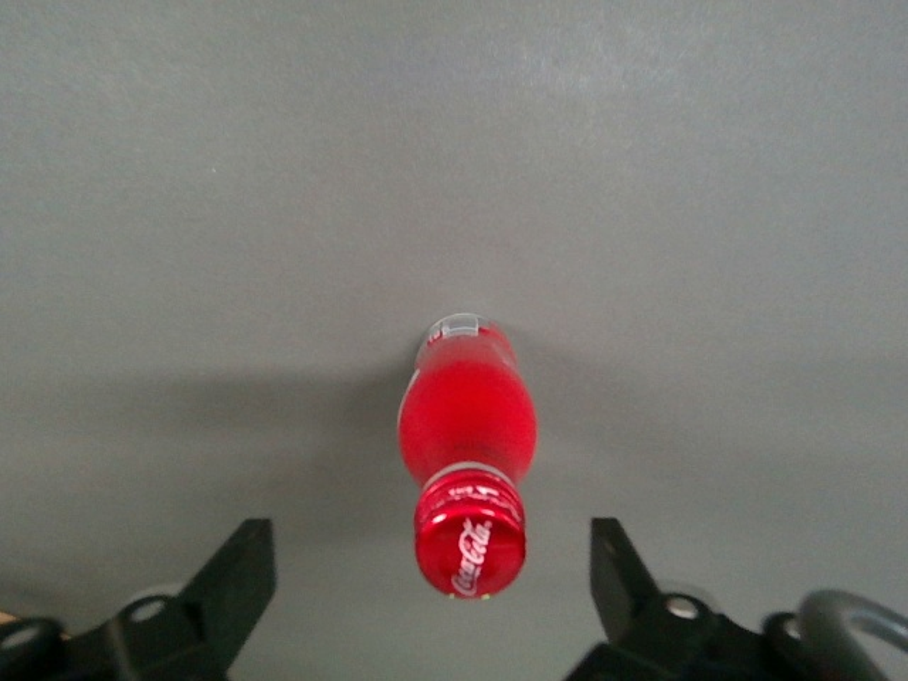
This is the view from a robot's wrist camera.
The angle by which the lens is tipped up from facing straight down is 14°.
